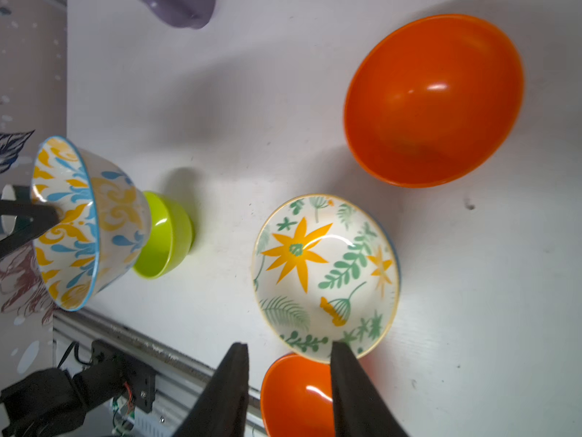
the surface at (x=61, y=213)/the surface at (x=74, y=121) closer to camera:
the surface at (x=61, y=213)
the surface at (x=507, y=48)/the surface at (x=405, y=70) closer to camera:
the surface at (x=507, y=48)
the surface at (x=381, y=278)/the surface at (x=296, y=185) closer to camera:
the surface at (x=381, y=278)
depth at the surface at (x=462, y=113):
19.9 cm
distance between the surface at (x=296, y=185) and the surface at (x=405, y=70):
14.3 cm
the surface at (x=462, y=113) distance from the surface at (x=61, y=213):
34.7 cm
Euclidean distance the surface at (x=381, y=278) to the surface at (x=507, y=48):
16.0 cm
